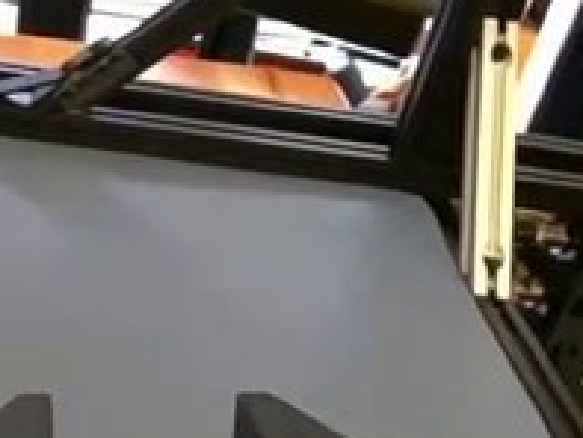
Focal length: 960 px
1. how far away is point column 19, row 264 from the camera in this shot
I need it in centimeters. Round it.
about 43 centimeters
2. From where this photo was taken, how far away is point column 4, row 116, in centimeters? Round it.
about 54 centimeters
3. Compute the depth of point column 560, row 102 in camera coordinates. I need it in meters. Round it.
about 2.08 meters
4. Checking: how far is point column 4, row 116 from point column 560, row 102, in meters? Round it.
about 1.69 meters
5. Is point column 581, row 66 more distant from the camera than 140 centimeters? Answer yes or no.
yes
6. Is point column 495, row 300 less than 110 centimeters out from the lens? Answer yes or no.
yes
